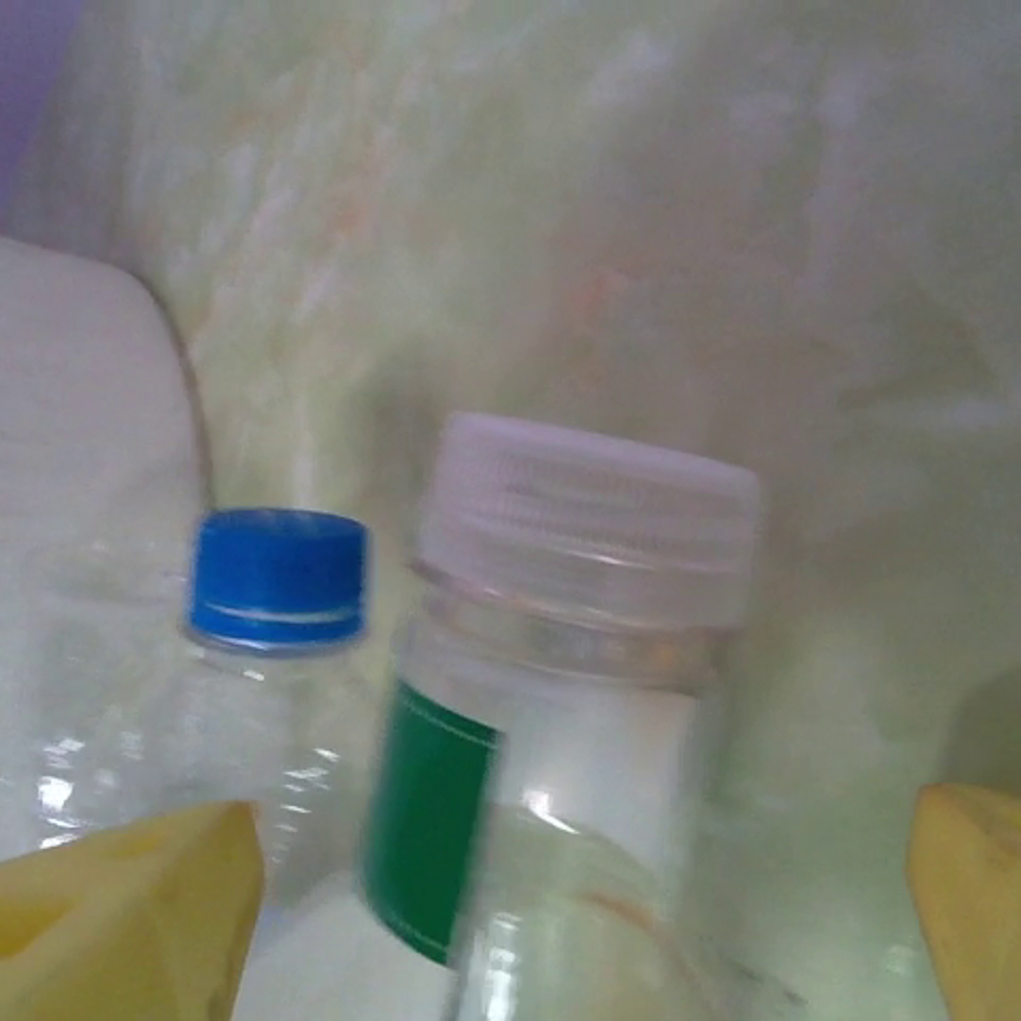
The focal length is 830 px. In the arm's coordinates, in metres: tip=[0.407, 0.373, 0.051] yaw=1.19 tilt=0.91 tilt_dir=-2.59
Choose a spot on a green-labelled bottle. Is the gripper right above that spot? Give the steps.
Green-labelled bottle: at (562, 705)
Where the gripper would land: (583, 836)
Gap right in the picture ≈ 0.002 m
Gap up in the picture ≈ 0.016 m
Picture right, in the arm's axes = (cos(yaw), sin(yaw)) = (cos(1.19), sin(1.19)) = (0.372, 0.928)
Picture up, in the arm's axes = (-sin(yaw), cos(yaw)) = (-0.928, 0.372)
Move = gap right × picture right + gap up × picture up = 0.002 × (0.372, 0.928) + 0.016 × (-0.928, 0.372) = (-0.014, 0.008) m
Target = tip + move = (0.407, 0.373) + (-0.014, 0.008) = (0.393, 0.381) m
Length of the move = √((-0.014)² + 0.008²) = 0.016 m
Lined up (within 0.02 m)? 0.016 < 0.02, so yes
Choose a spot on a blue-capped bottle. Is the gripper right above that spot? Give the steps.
Blue-capped bottle: at (275, 577)
Where the gripper would land: (583, 836)
Gap right in the picture ≈ -0.064 m
Gap up in the picture ≈ 0.030 m
Picture right, in the arm's axes = (cos(yaw), sin(yaw)) = (cos(1.19), sin(1.19)) = (0.372, 0.928)
Picture up, in the arm's axes = (-sin(yaw), cos(yaw)) = (-0.928, 0.372)
Move = gap right × picture right + gap up × picture up = -0.064 × (0.372, 0.928) + 0.030 × (-0.928, 0.372) = (-0.052, -0.048) m
Target = tip + move = (0.407, 0.373) + (-0.052, -0.048) = (0.355, 0.325) m
Length of the move = √((-0.052)² + (-0.048)²) = 0.071 m
Lined up (within 0.02 m)? 0.071 ≥ 0.02, so no
